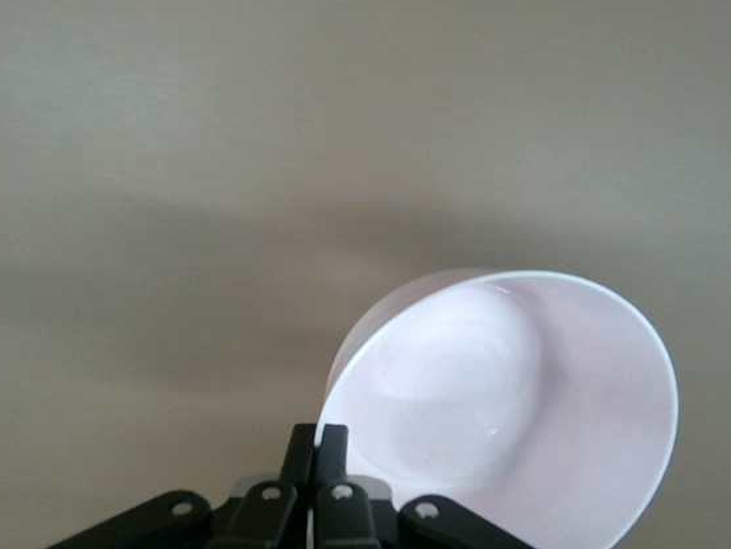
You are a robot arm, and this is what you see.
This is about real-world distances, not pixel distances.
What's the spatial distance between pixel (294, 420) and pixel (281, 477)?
22.7 cm
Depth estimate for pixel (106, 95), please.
29.3 cm
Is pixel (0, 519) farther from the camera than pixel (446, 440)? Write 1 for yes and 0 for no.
1
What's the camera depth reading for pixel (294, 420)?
34.9 cm
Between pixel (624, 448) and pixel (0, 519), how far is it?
38.0 cm
